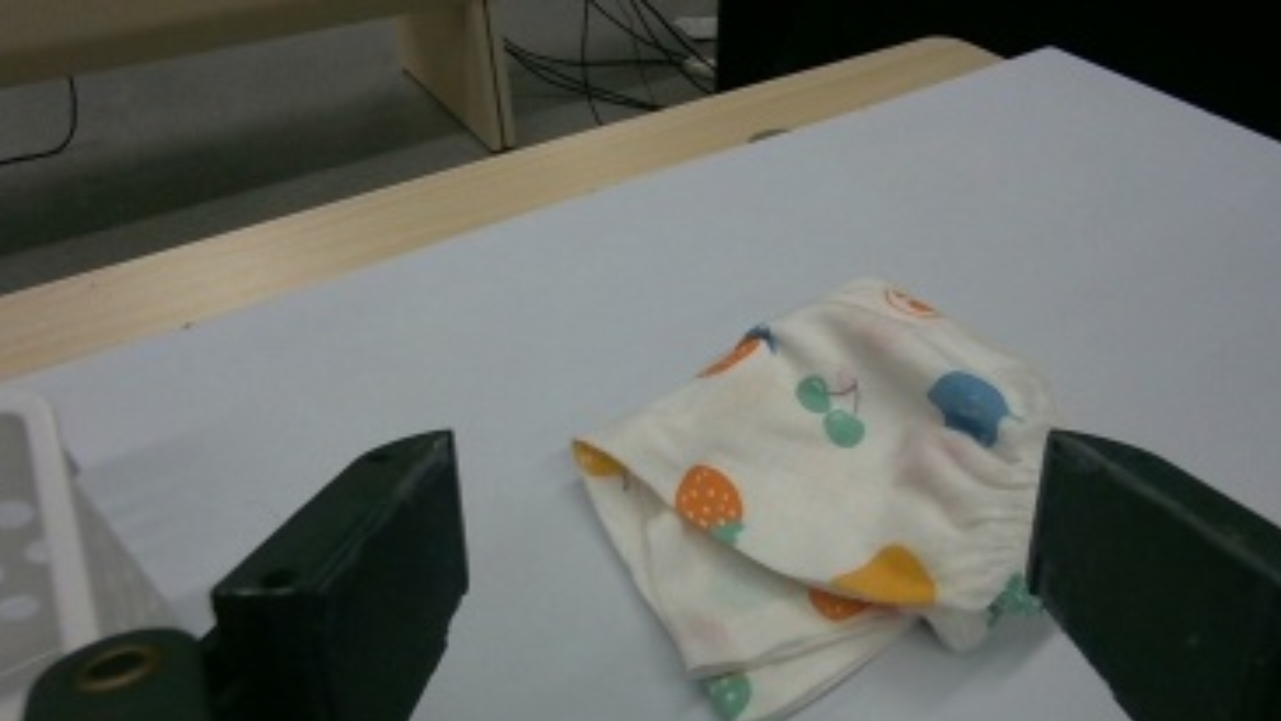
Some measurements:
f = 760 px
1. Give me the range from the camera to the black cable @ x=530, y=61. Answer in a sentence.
In this image, the depth of the black cable @ x=530, y=61 is roughly 201 cm.
